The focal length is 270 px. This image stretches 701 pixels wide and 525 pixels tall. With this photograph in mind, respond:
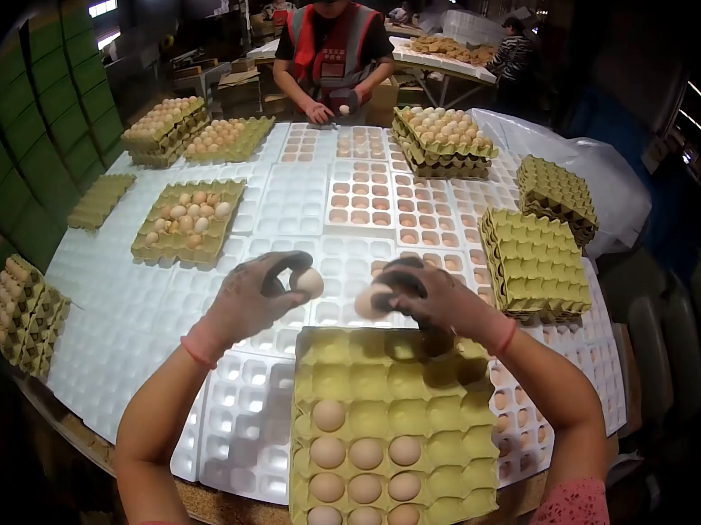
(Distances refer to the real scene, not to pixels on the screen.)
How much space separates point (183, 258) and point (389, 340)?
0.528 metres

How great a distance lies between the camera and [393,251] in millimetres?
637

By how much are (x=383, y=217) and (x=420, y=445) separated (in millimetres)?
552

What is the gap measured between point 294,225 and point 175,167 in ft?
1.976

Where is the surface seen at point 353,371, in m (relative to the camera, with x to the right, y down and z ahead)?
(0.005, 0.145, 0.336)

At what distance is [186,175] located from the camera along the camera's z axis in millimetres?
786

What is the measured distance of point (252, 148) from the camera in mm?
806

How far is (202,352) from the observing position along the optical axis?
0.752 ft

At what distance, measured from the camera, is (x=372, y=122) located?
6.460 ft

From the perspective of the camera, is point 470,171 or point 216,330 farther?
point 470,171

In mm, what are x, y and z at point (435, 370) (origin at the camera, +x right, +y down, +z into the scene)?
(115, 147, 332)

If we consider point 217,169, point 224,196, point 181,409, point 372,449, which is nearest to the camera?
point 181,409

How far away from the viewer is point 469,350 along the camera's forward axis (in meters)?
0.377

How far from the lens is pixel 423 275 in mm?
289

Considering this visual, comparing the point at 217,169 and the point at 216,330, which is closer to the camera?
the point at 216,330

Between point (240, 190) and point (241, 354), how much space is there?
44.8 cm

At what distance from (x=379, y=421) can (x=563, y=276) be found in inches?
21.57

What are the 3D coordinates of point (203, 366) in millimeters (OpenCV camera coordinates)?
(-153, 109, 234)

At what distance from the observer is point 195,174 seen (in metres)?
0.783

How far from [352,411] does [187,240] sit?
1.764 feet

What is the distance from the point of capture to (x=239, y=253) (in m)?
0.612

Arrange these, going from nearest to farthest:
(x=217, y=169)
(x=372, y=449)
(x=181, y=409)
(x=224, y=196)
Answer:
1. (x=181, y=409)
2. (x=372, y=449)
3. (x=224, y=196)
4. (x=217, y=169)

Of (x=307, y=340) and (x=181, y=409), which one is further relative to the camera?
(x=307, y=340)
